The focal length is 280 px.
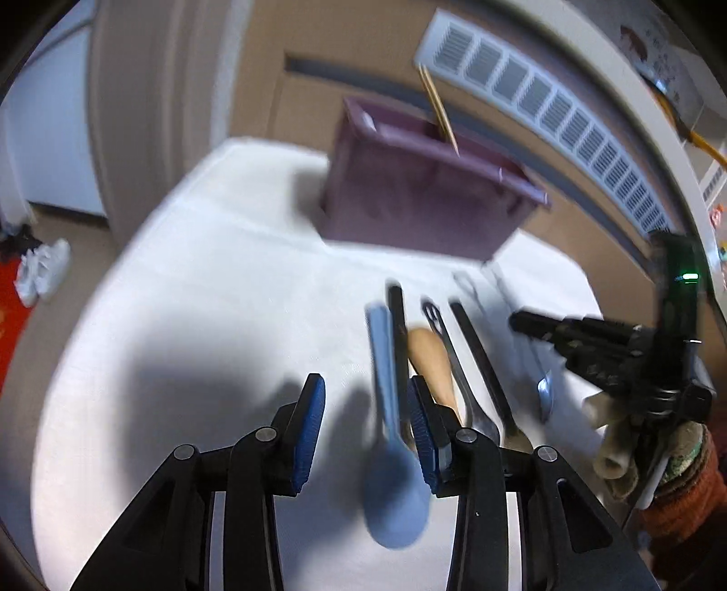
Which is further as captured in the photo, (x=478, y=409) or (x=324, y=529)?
(x=478, y=409)

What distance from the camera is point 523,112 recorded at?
23.4 cm

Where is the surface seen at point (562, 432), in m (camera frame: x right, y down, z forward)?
(0.174, 0.110, 0.182)

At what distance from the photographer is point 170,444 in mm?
101

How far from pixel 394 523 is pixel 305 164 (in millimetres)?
325

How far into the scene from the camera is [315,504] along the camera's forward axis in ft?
0.363

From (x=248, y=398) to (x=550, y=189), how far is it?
434 mm

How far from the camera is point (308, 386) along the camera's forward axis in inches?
4.10

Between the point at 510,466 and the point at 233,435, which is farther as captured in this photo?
the point at 233,435

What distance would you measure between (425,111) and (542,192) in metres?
0.175

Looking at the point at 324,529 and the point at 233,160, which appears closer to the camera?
the point at 324,529

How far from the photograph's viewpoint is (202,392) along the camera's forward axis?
12.3cm

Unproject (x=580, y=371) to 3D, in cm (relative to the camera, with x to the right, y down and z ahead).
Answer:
(10.7, 3.2, 10.6)

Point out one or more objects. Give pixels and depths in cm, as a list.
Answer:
- wall vent [545,105]: 21.7 cm
- caddy [409,196]: 18.6 cm
- light blue spoon [393,491]: 11.5 cm

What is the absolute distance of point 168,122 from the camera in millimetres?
169

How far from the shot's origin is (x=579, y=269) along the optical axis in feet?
1.311

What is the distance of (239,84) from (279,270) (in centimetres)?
26.9

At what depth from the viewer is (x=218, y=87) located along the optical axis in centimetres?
20.3
